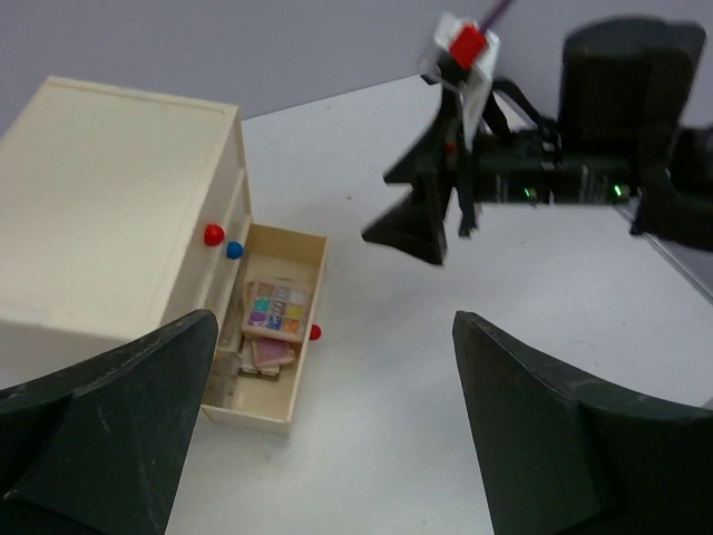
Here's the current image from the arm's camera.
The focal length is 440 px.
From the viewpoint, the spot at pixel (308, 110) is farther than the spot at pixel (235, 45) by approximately 13.7 cm.
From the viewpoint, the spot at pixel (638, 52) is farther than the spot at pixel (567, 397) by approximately 15.8 cm.
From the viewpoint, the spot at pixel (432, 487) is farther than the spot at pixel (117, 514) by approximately 37.6 cm.
